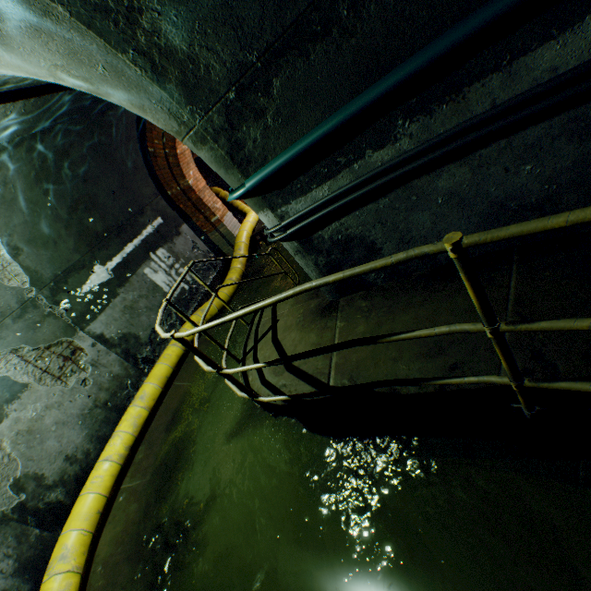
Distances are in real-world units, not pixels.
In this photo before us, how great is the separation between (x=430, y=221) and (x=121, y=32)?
102 inches

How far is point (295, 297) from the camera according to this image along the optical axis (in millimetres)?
4191

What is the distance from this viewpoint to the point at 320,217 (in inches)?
108

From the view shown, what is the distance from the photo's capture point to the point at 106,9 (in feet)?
5.72

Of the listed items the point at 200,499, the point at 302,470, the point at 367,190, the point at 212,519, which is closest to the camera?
the point at 367,190

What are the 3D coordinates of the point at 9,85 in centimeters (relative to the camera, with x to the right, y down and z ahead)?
(-309, -227, 320)

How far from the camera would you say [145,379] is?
6133 millimetres

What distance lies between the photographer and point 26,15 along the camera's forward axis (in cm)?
170

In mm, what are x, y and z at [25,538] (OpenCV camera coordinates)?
(-3363, 3030, 3680)

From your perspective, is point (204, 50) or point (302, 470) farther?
point (302, 470)

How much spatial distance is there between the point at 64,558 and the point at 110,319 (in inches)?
147

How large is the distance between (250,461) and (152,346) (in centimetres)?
376

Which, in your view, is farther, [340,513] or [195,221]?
[195,221]

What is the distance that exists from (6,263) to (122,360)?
2450mm

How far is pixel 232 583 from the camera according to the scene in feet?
9.81

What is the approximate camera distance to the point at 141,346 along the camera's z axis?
6309 millimetres

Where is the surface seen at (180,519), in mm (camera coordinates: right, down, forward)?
(-1488, 2898, 3824)

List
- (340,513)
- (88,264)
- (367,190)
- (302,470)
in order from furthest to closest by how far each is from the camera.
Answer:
(88,264), (302,470), (340,513), (367,190)

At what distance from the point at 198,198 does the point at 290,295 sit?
25.9ft

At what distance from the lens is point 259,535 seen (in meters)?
3.16

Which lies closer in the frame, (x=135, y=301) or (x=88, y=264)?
(x=88, y=264)

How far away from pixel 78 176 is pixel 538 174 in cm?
703

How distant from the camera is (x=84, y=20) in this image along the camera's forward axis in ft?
5.82
